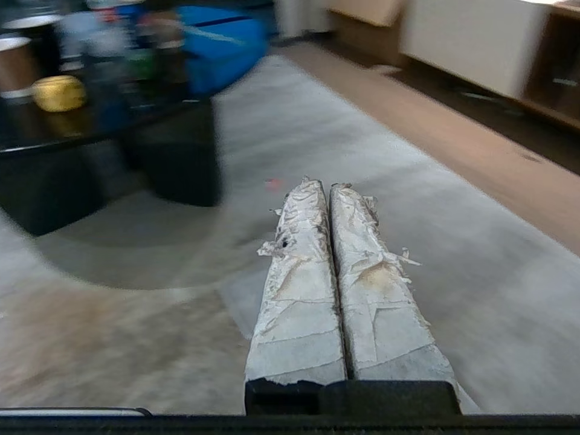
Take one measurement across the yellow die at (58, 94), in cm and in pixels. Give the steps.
True span ≈ 6.1 cm
Opposite edges: (56, 76), (61, 111)
Apparent span = sqrt((61 - 56)^2 + (111 - 76)^2) = 35 px
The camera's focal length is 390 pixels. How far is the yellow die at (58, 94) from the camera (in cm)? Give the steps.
Depth = focal length * true span / apparent span = 390 * 6.1 / 35 = 68.0 cm
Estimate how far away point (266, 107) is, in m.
1.645
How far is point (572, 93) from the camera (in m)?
1.190
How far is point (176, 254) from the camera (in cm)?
102.9
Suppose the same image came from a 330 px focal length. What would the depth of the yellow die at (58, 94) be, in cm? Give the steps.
Depth = focal length * true span / apparent span = 330 * 6.1 / 35 = 57.5 cm
